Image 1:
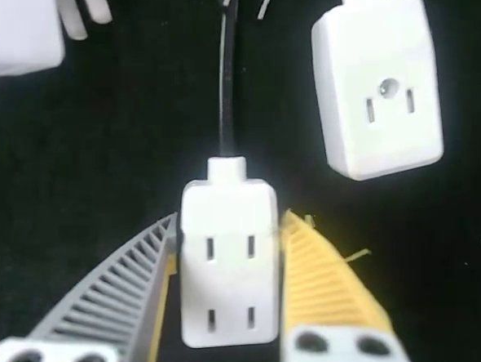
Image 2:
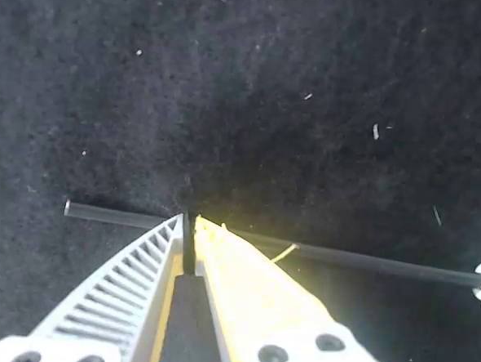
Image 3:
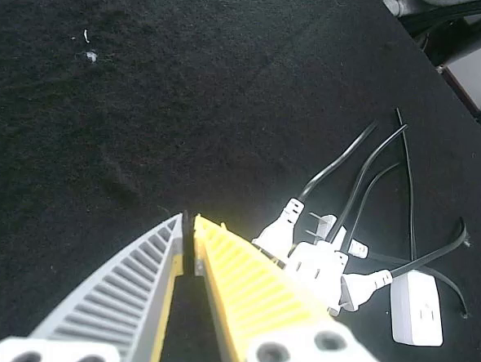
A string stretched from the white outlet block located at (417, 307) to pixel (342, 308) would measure 2.1 inches.
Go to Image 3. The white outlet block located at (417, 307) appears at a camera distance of 10.1 inches.
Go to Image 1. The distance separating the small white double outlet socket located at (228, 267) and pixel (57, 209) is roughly 2.3 inches.
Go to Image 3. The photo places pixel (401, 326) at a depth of 10.2 inches.
